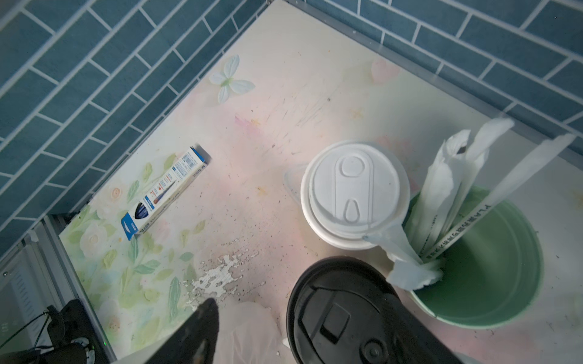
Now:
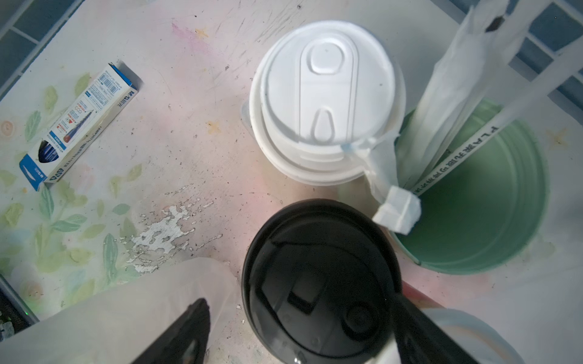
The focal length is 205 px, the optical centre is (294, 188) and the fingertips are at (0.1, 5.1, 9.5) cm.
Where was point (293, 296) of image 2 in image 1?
[324, 329]
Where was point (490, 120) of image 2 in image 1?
[484, 199]
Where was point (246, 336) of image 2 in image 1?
out of view
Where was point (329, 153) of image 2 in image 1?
[356, 230]
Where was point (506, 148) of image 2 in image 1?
[505, 219]
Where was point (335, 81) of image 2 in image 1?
[359, 181]
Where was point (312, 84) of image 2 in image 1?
[343, 183]
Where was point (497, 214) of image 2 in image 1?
[505, 276]
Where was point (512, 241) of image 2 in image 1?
[520, 302]
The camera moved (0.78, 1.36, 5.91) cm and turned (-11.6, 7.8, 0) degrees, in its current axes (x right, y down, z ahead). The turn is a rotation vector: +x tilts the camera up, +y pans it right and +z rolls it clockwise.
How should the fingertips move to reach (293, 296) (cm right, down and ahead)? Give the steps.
In image 1: (324, 329)
Lens distortion: small, but non-square pixels can throw off triangulation
Estimated depth ≈ 10.0 cm
Right of the camera ≈ 0.0 cm
Down from the camera ≈ 4.9 cm
From the fingertips = (right, down, depth) - fingertips = (0.0, 4.9, 10.0) - (0.1, 5.1, 9.5) = (-0.1, -0.2, 0.5) cm
If I closed now, would that point be between the fingertips? yes
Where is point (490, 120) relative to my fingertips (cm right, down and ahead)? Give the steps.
In image 1: (484, 199)
Lens distortion: small
With the camera's turn undone = (484, 199) rotated by (11.6, -7.8, 0) degrees = (439, 158)
Parallax in x = 439 - 490 = -51 px
Pixels from centre = 439 - 294 = 145 px
Depth = (focal length × move right - pixels from centre × move ahead) / parallax = (205 × 0.78 - 145 × 5.91) / (-51) = (159.9 - 856.95) / (-51) = -697.05 / (-51) = 13.7 cm
Right of the camera ≈ 13.1 cm
Down from the camera ≈ -4.3 cm
From the fingertips = (right, down, depth) - fingertips = (13.1, -4.3, 13.7) - (0.1, 5.1, 9.5) = (13.0, -9.4, 4.2) cm
If I closed now, would that point be between the fingertips? no
